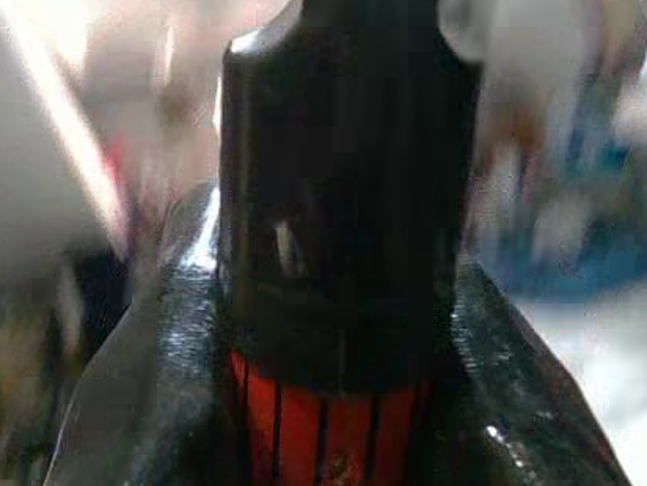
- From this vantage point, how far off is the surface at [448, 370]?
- 62mm.
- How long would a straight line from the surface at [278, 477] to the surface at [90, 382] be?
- 21mm.
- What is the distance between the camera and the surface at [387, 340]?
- 58mm.
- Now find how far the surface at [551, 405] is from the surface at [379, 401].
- 15mm.
